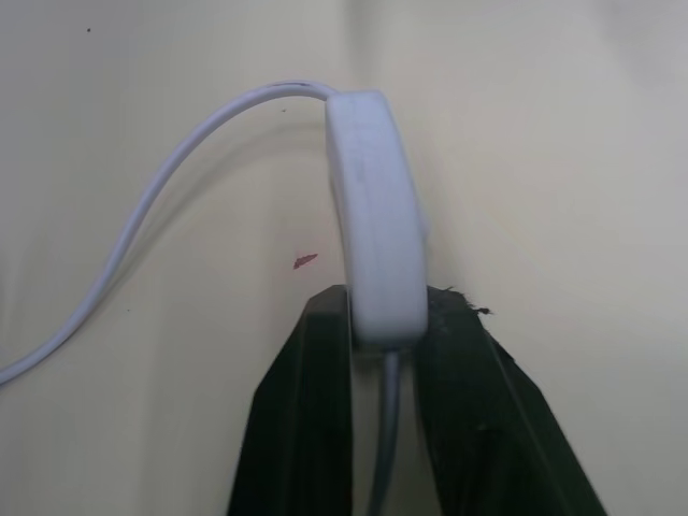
Input: The switch near column 376, row 216 is less than 5cm from camera, true? Yes or no?
Output: No
Input: How far does the spot at pixel column 245, row 104 sit from the switch near column 376, row 216?
Output: roughly 7.0cm
Input: Is the separation between the spot at pixel column 313, row 268 and the camera under 30cm? Yes or no?
Output: Yes
Input: Does the gap between the lens and the spot at pixel column 363, row 215 exceed 9.9cm? Yes or no?
Output: No
Input: For this image, determine the depth of the spot at pixel column 266, row 385.
Output: The spot at pixel column 266, row 385 sits about 6.8cm away.
